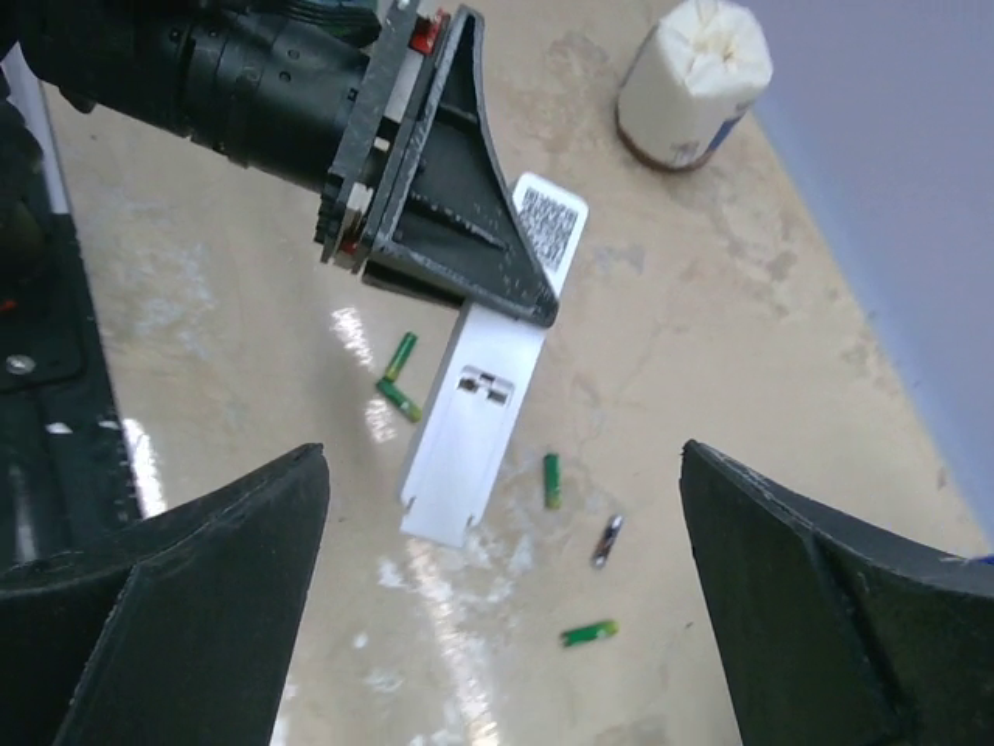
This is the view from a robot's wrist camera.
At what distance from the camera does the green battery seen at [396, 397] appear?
470 mm
